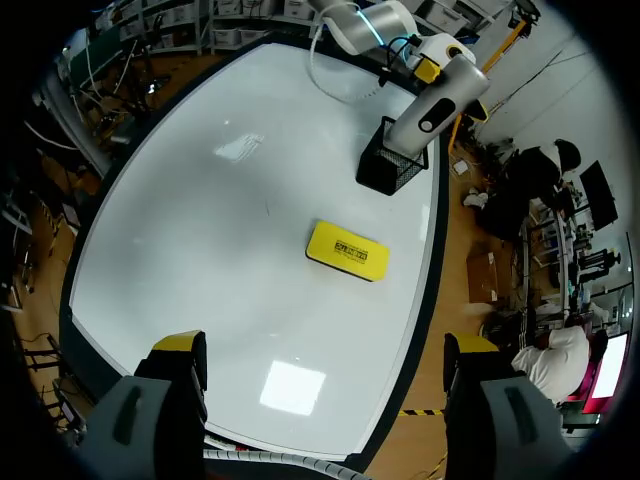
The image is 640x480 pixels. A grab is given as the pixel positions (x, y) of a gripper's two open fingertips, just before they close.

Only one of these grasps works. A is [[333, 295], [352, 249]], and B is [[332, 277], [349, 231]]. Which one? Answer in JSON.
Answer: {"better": "B", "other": "finger_hits_object"}

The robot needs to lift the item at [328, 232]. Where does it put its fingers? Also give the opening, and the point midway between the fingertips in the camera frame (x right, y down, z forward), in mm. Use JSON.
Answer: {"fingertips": [[333, 281], [353, 230]], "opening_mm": 81, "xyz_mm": [26, 14, 290]}

